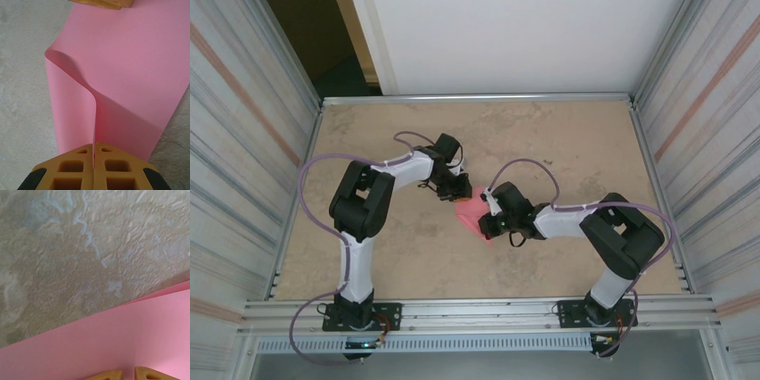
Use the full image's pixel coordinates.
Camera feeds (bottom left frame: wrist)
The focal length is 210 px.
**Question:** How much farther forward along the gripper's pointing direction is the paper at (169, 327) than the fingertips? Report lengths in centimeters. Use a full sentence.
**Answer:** Along where the gripper points, the separation between its tips and the paper at (169, 327) is 1.1 centimeters.

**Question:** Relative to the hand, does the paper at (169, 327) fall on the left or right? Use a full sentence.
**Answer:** Relative to the gripper, the paper at (169, 327) is on the right.

